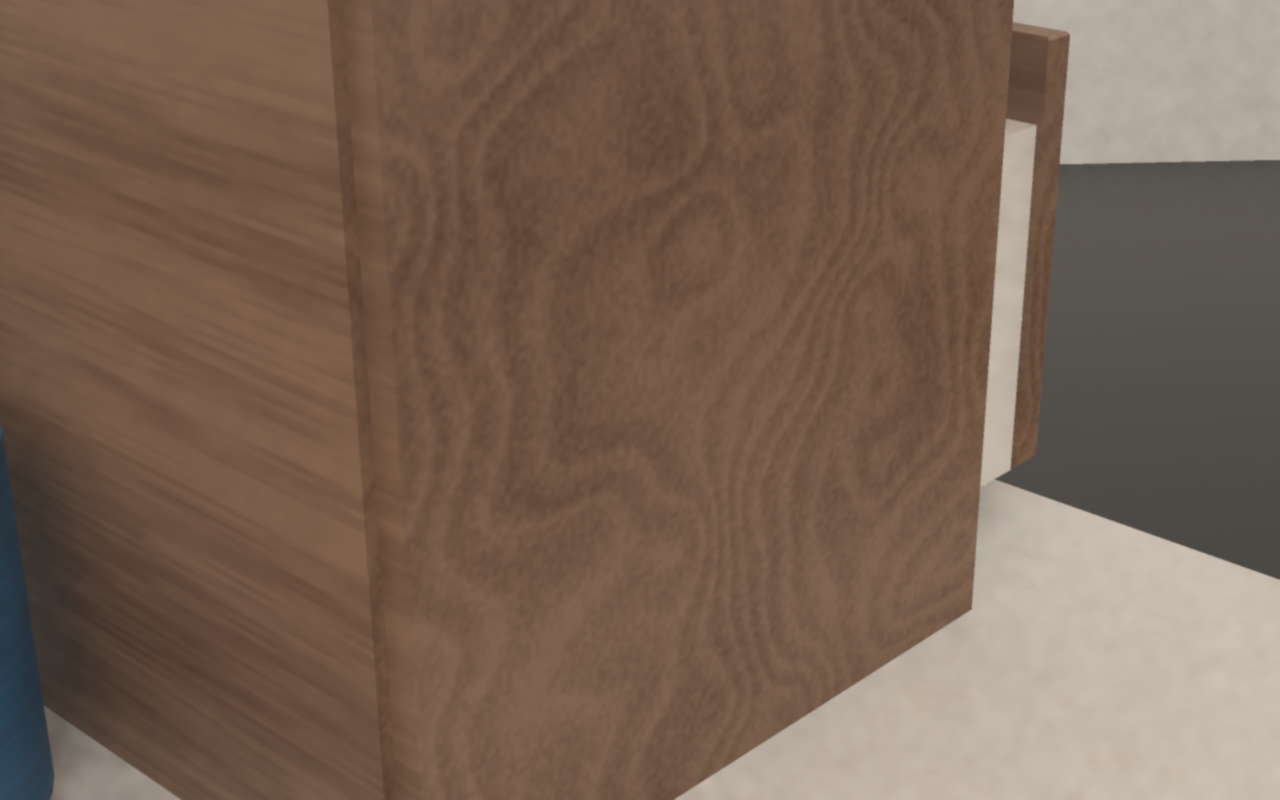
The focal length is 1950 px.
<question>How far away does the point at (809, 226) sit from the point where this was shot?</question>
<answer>The point at (809, 226) has a depth from the camera of 48.1 cm.</answer>
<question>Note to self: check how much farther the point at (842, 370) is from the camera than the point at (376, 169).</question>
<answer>Depth-wise, the point at (842, 370) exceeds the point at (376, 169) by 13.3 cm.</answer>
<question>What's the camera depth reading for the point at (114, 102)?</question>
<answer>The point at (114, 102) lies at roughly 42.8 cm from the camera.</answer>
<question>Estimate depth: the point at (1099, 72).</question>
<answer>The point at (1099, 72) appears at a camera distance of 401.6 cm.</answer>
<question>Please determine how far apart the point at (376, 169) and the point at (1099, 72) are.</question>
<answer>A straight line from the point at (376, 169) to the point at (1099, 72) would be 382.6 cm long.</answer>
